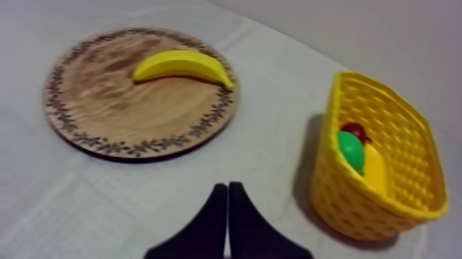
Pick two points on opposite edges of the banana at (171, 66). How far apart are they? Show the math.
Actual span ≈ 12.9 cm
Endpoints: (139, 63), (225, 71)
Span in pixels = sqrt((225 - 139)^2 + (71 - 63)^2) = 86 px
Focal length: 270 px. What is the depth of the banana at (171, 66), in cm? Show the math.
Depth = focal length * actual span / span in pixels = 270 * 12.9 / 86 = 40.5 cm
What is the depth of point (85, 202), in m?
0.238
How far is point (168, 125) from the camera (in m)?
0.329
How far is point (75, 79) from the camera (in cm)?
34.2
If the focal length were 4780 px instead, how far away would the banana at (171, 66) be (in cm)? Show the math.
Depth = focal length * actual span / span in pixels = 4780 * 12.9 / 86 = 717.0 cm
